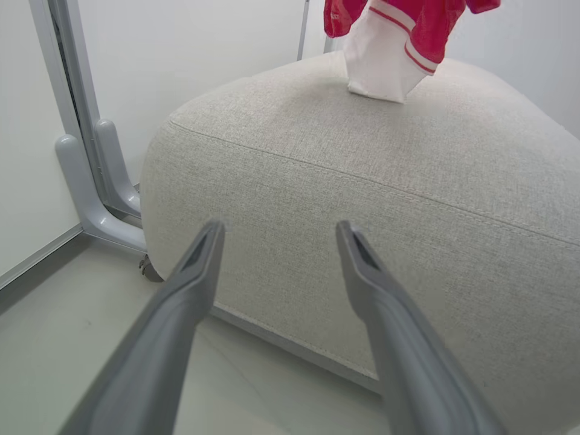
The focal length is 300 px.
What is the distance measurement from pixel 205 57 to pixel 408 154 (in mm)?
660

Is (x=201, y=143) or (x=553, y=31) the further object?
(x=553, y=31)

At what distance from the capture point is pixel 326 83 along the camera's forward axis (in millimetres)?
386

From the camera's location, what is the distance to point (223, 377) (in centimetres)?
43.2

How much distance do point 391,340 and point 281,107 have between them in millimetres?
294

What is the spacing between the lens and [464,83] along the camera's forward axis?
0.47 m

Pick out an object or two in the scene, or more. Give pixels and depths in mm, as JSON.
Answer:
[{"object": "seat", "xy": [447, 200], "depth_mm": 237}]

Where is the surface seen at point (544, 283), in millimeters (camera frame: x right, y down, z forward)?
(188, 49, 217)

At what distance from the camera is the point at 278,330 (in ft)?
1.18

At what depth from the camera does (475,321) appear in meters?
0.24

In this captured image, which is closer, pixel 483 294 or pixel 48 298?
pixel 483 294

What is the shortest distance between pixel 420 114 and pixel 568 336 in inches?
9.36

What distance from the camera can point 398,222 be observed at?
0.24 metres

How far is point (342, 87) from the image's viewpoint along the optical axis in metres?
0.37

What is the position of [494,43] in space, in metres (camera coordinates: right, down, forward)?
(0.758, -0.645, 1.056)

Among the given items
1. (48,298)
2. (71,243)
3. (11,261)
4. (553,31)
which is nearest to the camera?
(11,261)

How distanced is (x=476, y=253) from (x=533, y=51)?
1.26m

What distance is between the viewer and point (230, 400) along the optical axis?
40.9 cm
